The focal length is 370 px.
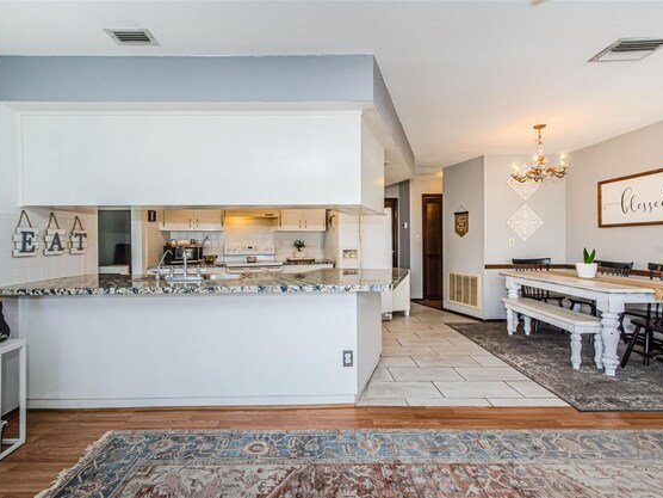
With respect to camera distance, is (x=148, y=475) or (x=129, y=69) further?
(x=129, y=69)

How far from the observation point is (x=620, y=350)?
4216 mm

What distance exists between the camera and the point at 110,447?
2125 mm

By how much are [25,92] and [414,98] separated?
2.98 metres

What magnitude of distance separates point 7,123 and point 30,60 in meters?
0.47

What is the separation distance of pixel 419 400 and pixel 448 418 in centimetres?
30

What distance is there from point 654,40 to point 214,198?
312 cm

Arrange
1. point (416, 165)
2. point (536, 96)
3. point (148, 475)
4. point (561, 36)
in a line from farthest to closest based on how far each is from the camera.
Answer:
1. point (416, 165)
2. point (536, 96)
3. point (561, 36)
4. point (148, 475)

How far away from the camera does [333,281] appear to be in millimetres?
2720

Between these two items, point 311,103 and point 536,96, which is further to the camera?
point 536,96

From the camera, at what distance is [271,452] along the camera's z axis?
2.11 meters

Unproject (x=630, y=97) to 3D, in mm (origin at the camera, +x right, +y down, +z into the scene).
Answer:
(2682, -1364, 3448)

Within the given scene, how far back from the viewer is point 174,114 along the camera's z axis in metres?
2.66

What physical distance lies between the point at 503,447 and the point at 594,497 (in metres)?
0.47

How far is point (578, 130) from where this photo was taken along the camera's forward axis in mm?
4414

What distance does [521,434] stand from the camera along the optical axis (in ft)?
7.68

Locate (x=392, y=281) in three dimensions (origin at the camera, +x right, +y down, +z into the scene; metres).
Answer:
(0.44, 0.23, 2.71)

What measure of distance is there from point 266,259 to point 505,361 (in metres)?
3.54

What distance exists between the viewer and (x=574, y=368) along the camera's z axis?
3492 mm

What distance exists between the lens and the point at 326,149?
274 centimetres

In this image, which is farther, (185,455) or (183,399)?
(183,399)

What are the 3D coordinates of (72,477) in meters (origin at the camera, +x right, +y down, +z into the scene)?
(-1.35, 1.18, 1.86)

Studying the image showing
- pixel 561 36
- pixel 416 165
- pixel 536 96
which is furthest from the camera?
pixel 416 165
